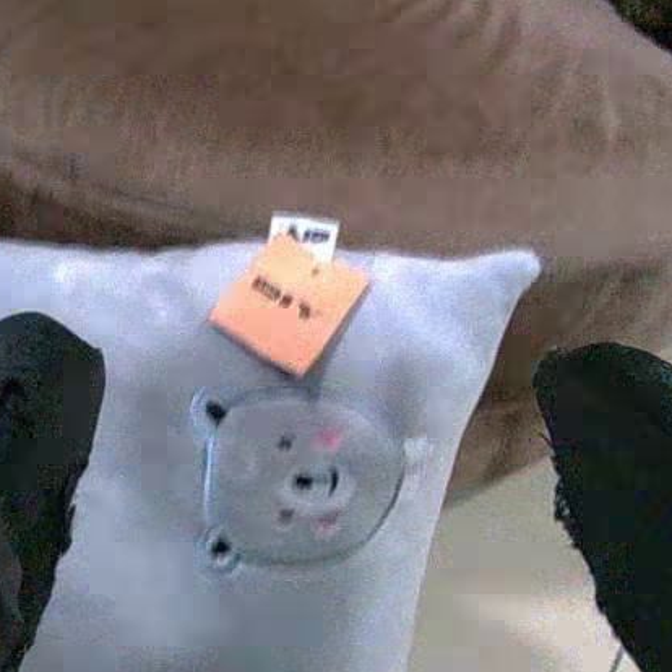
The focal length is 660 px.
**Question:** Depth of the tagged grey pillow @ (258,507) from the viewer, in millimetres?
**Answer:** 247 millimetres.

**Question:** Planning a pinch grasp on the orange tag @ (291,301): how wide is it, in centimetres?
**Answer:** 4.1 centimetres.

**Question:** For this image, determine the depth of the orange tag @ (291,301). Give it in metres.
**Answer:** 0.243 metres.

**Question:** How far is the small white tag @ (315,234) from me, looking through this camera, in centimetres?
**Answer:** 26.3 centimetres.

